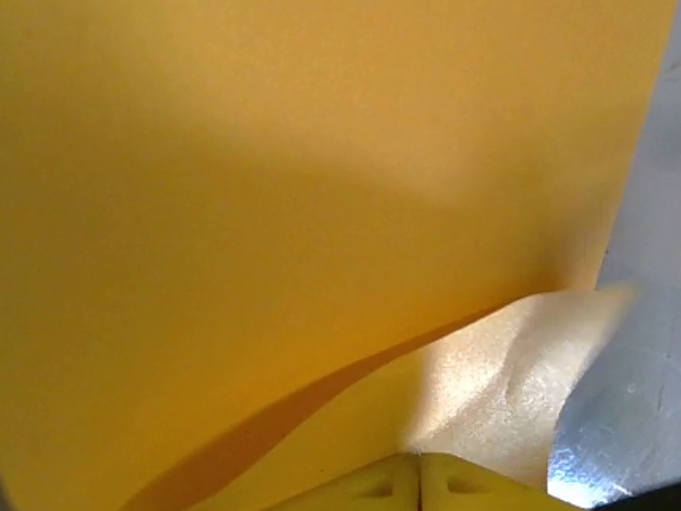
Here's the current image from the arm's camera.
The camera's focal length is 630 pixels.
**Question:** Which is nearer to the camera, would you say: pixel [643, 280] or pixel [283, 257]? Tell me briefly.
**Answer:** Should be pixel [283, 257].

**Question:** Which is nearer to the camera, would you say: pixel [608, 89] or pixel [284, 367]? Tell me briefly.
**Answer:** Should be pixel [284, 367].

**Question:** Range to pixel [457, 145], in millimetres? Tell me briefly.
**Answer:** Its depth is about 75 millimeters.

